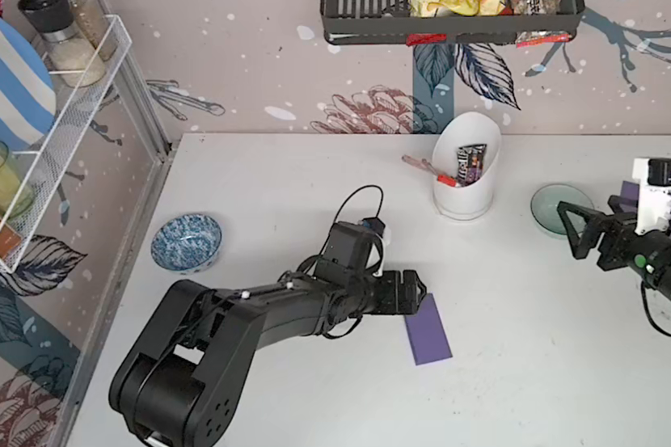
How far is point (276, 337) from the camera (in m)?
0.615
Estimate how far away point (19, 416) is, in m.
0.846
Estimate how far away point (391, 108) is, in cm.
124.2
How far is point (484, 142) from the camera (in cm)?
106.5
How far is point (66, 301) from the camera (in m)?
0.964
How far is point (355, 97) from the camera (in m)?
1.219
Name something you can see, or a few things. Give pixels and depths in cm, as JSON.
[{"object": "black lid spice grinder", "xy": [48, 12], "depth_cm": 79.6}, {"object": "blue patterned bowl", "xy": [188, 243], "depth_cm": 106.6}, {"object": "small seed spice jar", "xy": [87, 12], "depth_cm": 86.1}]
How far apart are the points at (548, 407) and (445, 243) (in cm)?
33.5
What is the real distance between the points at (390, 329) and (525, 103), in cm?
56.5
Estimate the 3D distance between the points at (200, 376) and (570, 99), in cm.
96.0
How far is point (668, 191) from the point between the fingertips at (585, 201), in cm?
13.1
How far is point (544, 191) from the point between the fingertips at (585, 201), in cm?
28.3
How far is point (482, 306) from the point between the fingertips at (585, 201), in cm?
28.6
